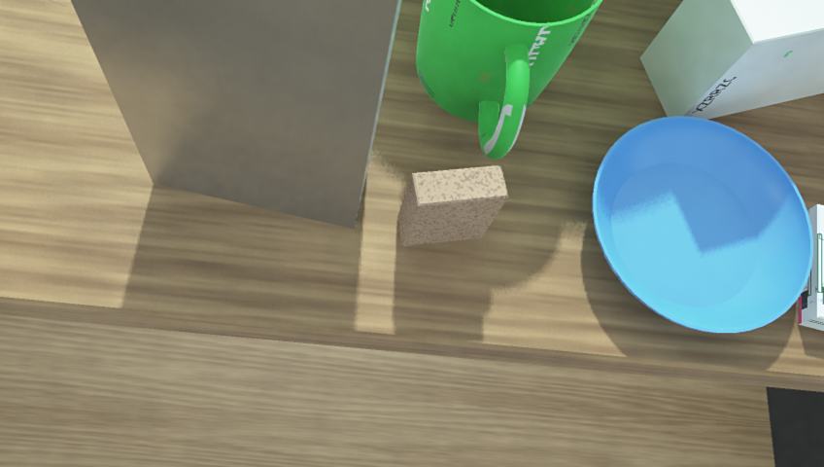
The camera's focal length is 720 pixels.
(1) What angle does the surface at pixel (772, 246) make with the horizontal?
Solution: 41 deg
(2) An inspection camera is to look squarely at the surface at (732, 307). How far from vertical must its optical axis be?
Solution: 40 deg
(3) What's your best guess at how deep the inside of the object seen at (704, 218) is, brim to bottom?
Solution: 0.8 in
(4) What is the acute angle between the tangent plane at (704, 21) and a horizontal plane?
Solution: 90 deg
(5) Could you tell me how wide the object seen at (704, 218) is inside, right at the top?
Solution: 4.4 in
